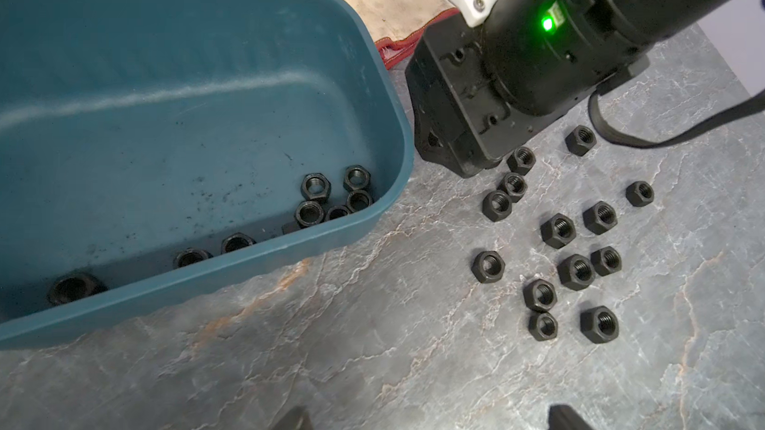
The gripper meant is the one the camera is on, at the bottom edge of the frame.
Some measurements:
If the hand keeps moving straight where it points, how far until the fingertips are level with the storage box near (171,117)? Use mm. 163
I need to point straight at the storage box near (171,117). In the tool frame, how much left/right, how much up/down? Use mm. left 173, up 66
